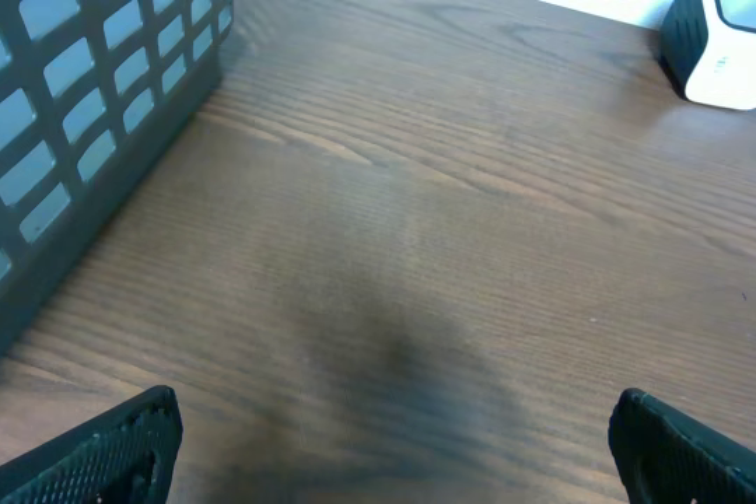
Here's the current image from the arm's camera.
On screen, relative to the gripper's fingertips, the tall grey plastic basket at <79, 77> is higher.
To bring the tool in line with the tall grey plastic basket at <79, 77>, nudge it left.
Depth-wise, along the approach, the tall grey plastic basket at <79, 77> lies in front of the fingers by 4.4 in.
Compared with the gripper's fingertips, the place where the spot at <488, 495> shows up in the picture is lower.
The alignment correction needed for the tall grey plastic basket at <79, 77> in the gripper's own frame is 4.7 in to the left and 2.2 in up.
